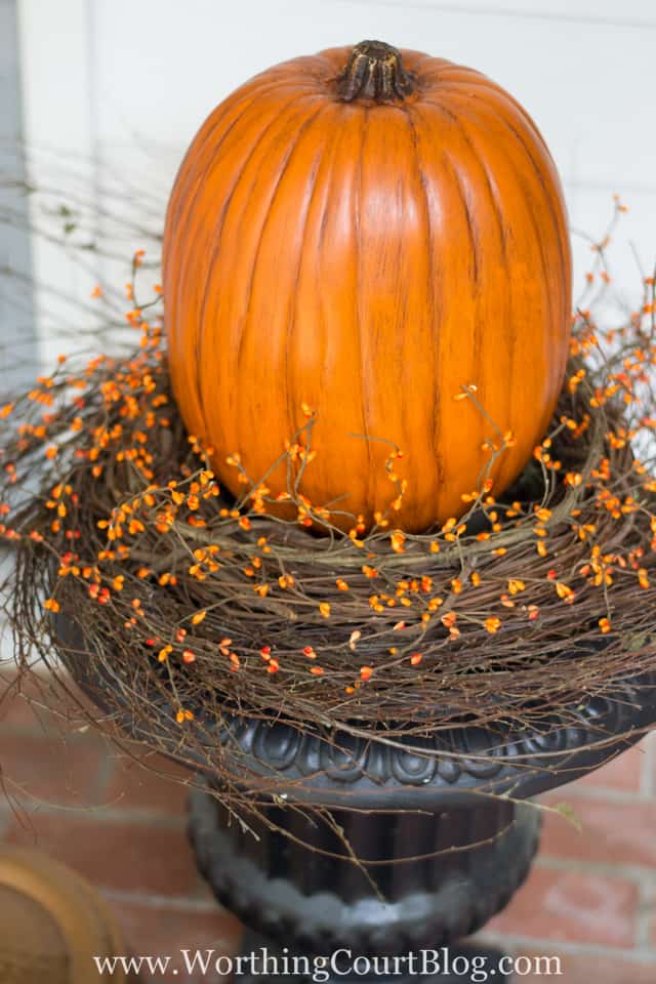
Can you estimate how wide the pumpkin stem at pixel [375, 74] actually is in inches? I'd put it at 2.0 inches.
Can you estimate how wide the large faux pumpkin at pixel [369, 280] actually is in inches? I'd put it at 10.6 inches.
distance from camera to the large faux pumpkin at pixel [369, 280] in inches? Looks like 43.1 inches.
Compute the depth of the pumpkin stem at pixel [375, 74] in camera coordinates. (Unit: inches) About 43.9 inches from the camera.
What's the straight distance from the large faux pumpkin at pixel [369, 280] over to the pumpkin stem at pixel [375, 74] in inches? Around 5.5 inches, point to point.
